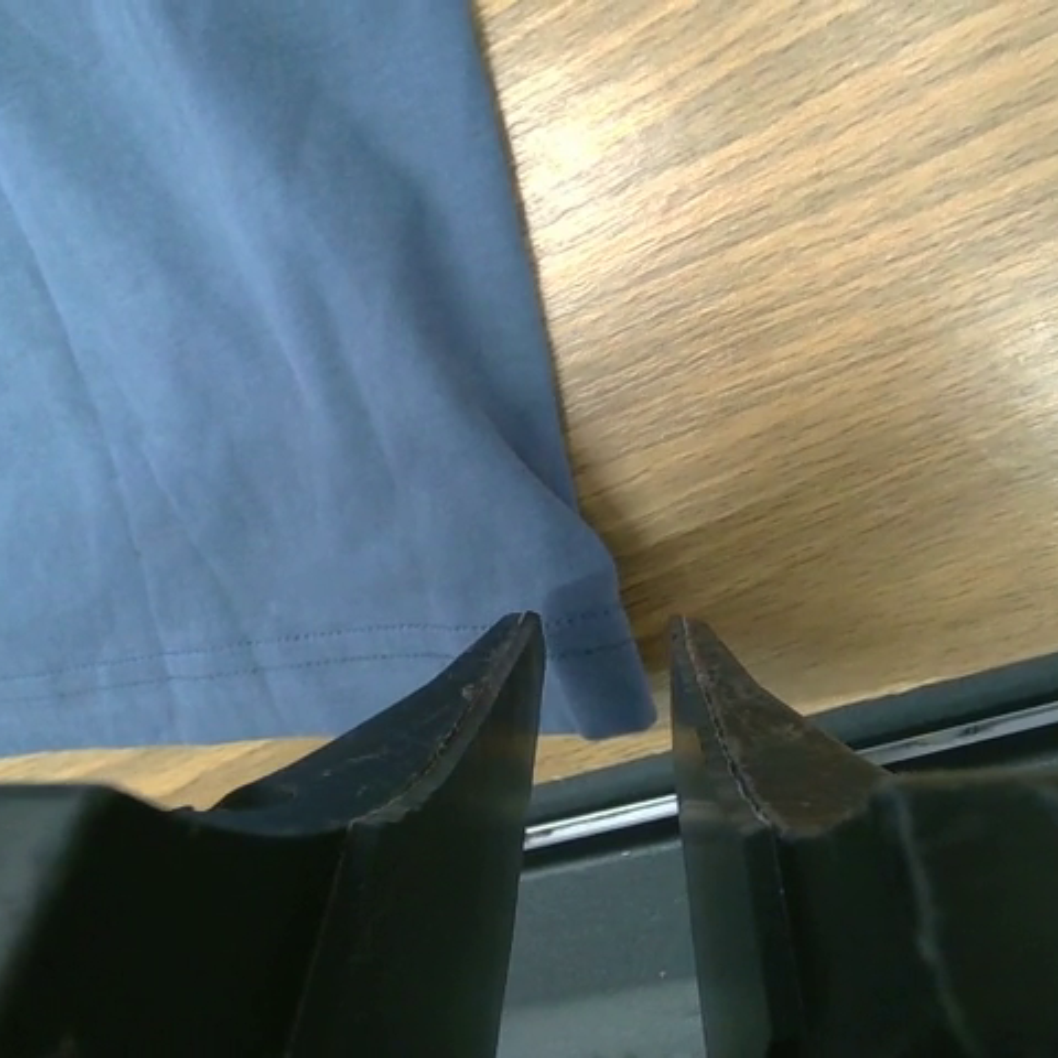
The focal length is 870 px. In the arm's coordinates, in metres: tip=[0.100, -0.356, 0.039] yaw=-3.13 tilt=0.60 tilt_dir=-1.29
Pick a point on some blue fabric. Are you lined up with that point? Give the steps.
Blue fabric: at (245, 461)
Spot straight below the gripper: (626, 589)
Error right in the picture ~ -0.082 m
Error up in the picture ~ 0.022 m
Picture right, in the arm's axes = (cos(yaw), sin(yaw)) = (cos(-3.13), sin(-3.13)) = (-1.000, -0.012)
Picture up, in the arm's axes = (-sin(yaw), cos(yaw)) = (0.012, -1.000)
Move = error right * picture right + error up * picture up = -0.082 * (-1.000, -0.012) + 0.022 * (0.012, -1.000) = (0.082, -0.021) m
New position = tip + move = (0.100, -0.356) + (0.082, -0.021) = (0.182, -0.377) m
Distance to move = sqrt(0.082**2 + (-0.021)**2) = 0.085 m
Lined up (within 0.02 m)? 0.085 >= 0.02, so no
